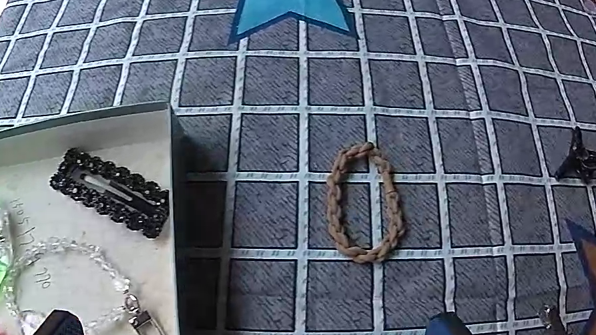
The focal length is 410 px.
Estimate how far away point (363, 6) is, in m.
0.269
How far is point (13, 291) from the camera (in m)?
0.208
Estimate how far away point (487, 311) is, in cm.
18.9
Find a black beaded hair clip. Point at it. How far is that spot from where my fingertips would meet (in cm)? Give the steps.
Where the fingertips would meet: pixel (252, 302), depth ≈ 13.1 cm
Black beaded hair clip: pixel (91, 181), depth ≈ 22.7 cm
Forward = object depth - fingertip depth = 22.7 - 13.1 = 9.6 cm
Right of the fingertips ≈ -9.4 cm
Down from the fingertips ≈ -4.3 cm
Total distance = √(forward² + right² + down²) = √(9.6² + (-9.4)² + (-4.3)²) = 14.1 cm
